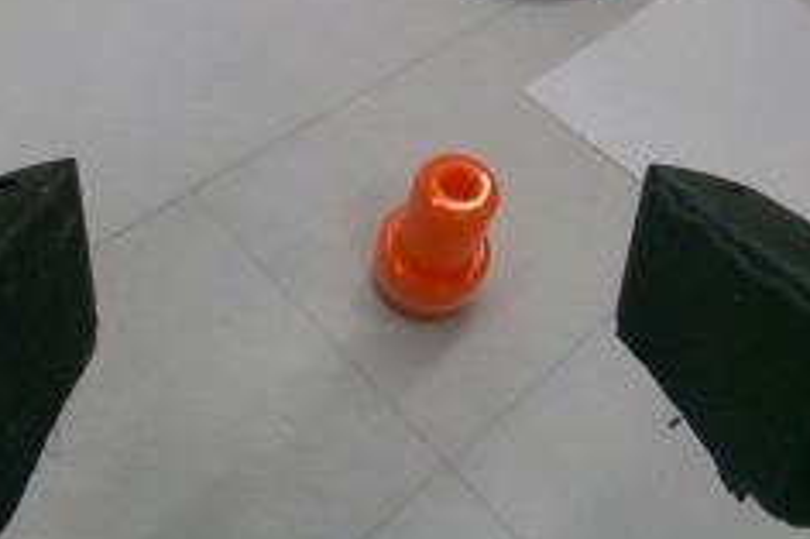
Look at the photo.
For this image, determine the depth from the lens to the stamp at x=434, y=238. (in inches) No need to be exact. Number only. 6
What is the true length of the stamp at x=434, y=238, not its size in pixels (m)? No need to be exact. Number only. 0.04
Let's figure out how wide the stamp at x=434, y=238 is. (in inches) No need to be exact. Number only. 1
